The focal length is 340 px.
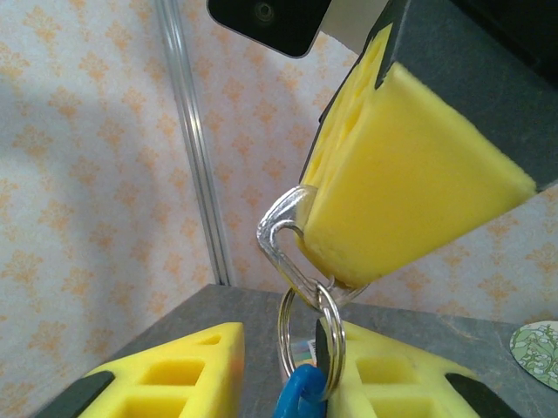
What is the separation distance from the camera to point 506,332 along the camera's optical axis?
0.545m

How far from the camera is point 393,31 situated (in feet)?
0.235

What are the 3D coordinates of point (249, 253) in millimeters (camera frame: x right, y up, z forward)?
(-64, -112, 876)

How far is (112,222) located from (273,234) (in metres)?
0.680

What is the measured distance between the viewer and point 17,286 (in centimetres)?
52.9

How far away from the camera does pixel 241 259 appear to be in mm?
894

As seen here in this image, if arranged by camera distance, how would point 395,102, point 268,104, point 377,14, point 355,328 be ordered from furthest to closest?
point 268,104, point 377,14, point 355,328, point 395,102

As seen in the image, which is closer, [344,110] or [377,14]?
[344,110]

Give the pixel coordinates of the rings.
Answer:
(330,338)

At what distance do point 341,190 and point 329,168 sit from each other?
1.0 centimetres

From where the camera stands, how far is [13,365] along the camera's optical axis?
522mm

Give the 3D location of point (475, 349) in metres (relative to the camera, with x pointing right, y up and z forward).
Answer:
(0.307, -0.214, 0.520)

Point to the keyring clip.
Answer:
(279, 233)

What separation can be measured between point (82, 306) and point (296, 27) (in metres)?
0.652

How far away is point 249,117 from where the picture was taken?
2.502 ft

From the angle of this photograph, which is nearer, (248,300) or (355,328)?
(355,328)

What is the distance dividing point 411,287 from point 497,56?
0.684 meters

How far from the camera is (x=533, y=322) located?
597mm

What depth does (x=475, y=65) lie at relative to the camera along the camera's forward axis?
0.227 feet
